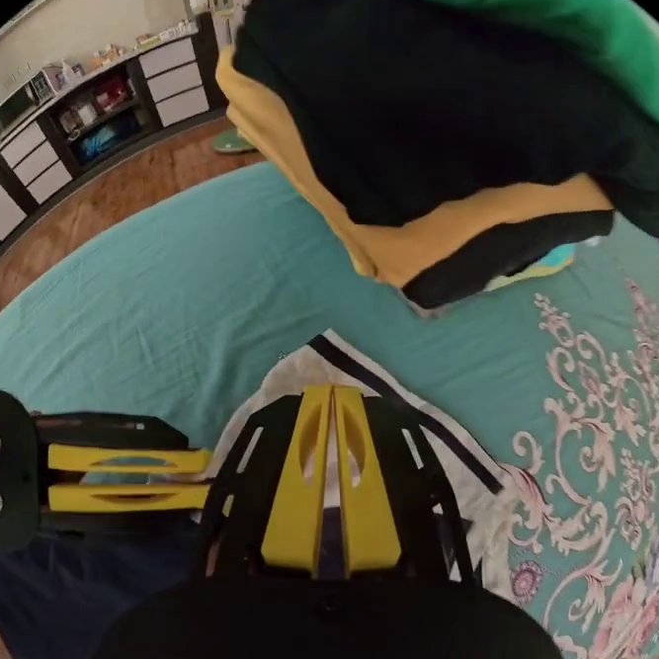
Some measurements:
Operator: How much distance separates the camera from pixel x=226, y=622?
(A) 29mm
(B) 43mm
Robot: A
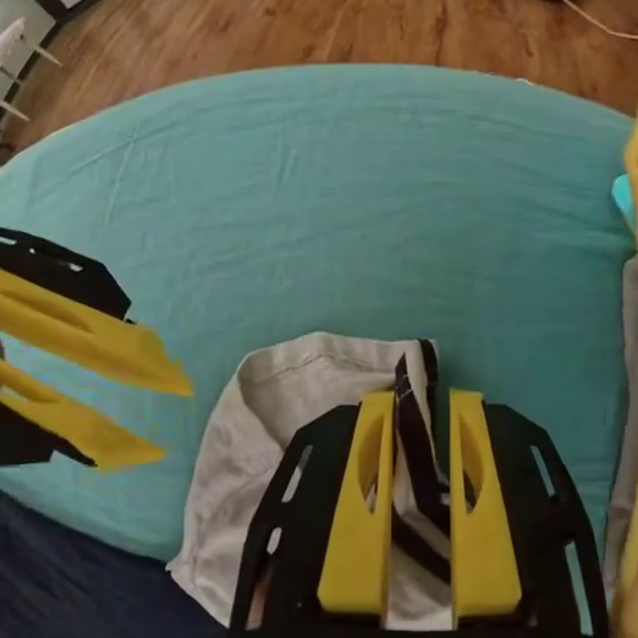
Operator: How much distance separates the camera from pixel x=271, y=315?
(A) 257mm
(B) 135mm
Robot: A
